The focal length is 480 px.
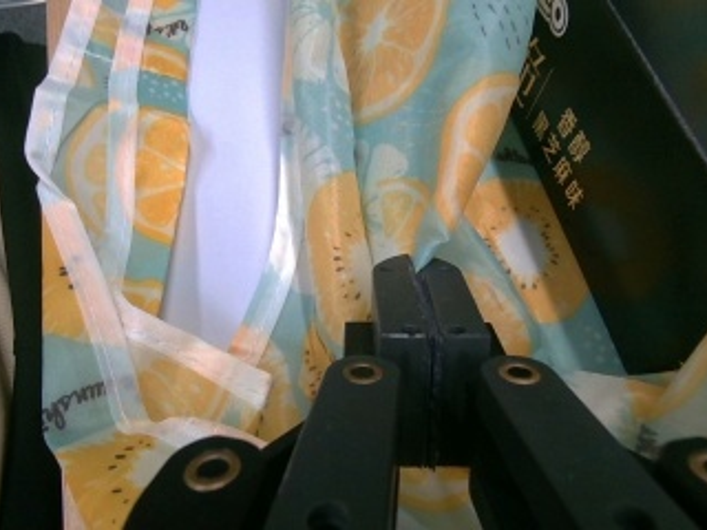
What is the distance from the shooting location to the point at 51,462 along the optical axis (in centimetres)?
16.9

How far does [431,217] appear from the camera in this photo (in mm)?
118

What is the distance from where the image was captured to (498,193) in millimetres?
170

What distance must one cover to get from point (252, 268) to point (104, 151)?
0.226ft

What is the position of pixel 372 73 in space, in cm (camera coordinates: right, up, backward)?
(0.6, 6.1, -15.2)

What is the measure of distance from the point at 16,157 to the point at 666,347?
272 mm

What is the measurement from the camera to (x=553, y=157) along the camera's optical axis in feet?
0.512

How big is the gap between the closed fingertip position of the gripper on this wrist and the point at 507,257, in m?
0.064

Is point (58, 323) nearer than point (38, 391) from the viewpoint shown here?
Yes

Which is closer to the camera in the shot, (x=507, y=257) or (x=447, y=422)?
(x=447, y=422)

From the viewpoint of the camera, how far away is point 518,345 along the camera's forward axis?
14.1 centimetres

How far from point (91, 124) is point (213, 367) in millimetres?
112

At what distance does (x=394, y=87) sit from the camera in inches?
5.65

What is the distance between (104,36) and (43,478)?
0.165 metres

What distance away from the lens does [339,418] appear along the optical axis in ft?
0.207

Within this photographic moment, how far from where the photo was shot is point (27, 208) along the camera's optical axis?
0.712ft

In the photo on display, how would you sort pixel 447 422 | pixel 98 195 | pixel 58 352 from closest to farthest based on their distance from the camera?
pixel 447 422 → pixel 58 352 → pixel 98 195

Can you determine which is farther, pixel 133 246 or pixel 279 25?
pixel 279 25

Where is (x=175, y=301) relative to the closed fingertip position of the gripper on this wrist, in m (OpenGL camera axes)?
(-0.072, -0.006, -0.050)

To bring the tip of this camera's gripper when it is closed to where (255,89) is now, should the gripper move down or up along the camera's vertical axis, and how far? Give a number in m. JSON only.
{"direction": "up", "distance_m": 0.076}

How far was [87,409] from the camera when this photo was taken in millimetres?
113

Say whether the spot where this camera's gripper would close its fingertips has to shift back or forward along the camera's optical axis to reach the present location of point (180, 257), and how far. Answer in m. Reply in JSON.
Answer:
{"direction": "forward", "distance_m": 0.055}

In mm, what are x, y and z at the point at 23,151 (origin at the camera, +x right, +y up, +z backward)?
(-157, 54, -232)

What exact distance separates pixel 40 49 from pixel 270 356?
0.252 m

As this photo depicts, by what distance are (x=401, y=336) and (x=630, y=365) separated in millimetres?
89

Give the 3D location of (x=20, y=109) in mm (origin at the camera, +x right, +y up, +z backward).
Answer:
(-166, 78, -244)

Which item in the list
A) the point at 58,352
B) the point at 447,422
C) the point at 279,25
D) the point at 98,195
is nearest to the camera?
the point at 447,422
